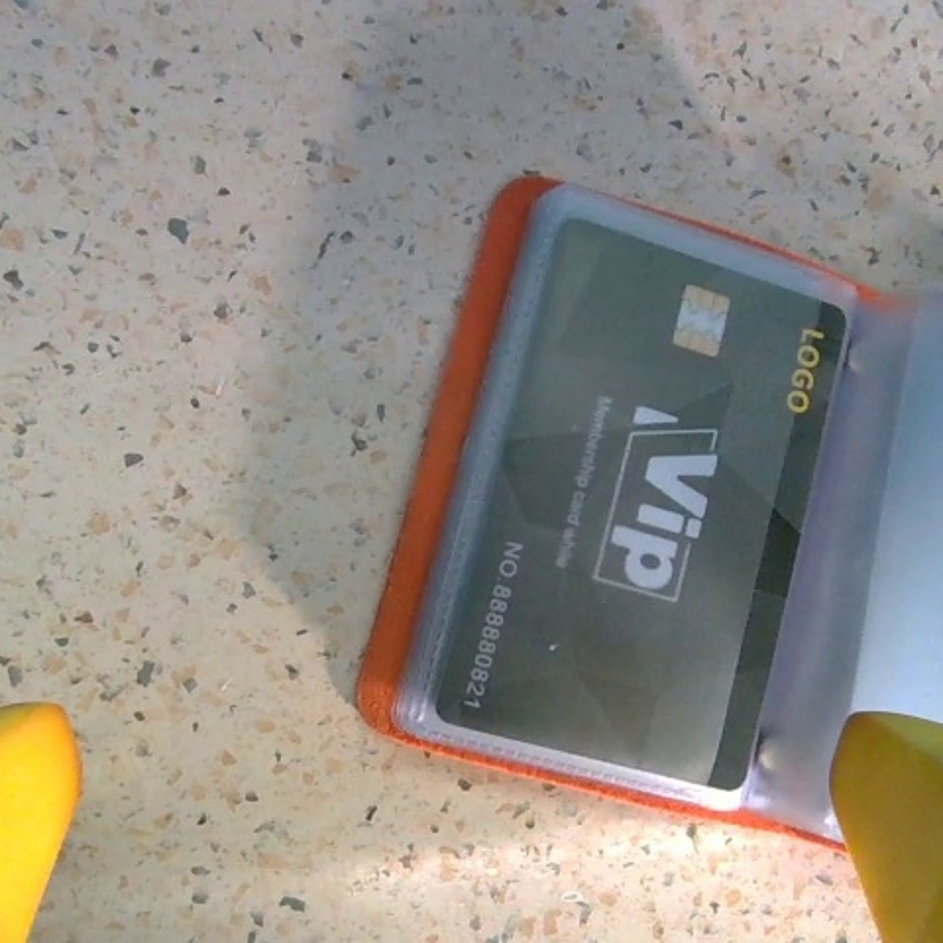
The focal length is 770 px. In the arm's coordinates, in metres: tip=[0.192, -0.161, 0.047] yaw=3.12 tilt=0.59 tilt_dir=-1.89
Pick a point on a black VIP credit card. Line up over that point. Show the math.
Black VIP credit card: pixel (613, 610)
Where the gripper would land: (418, 701)
Gap right in the picture ≈ 0.032 m
Gap up in the picture ≈ 0.014 m
Picture right, in the arm's axes = (cos(yaw), sin(yaw)) = (cos(3.12), sin(3.12)) = (-1.000, 0.022)
Picture up, in the arm's axes = (-sin(yaw), cos(yaw)) = (-0.022, -1.000)
Move = gap right × picture right + gap up × picture up = 0.032 × (-1.000, 0.022) + 0.014 × (-0.022, -1.000) = (-0.032, -0.013) m
Target = tip + move = (0.192, -0.161) + (-0.032, -0.013) = (0.160, -0.174) m
Distance to move = √((-0.032)² + (-0.013)²) = 0.035 m
Lined up before the move (within 0.02 m)? 0.035 ≥ 0.02, so no
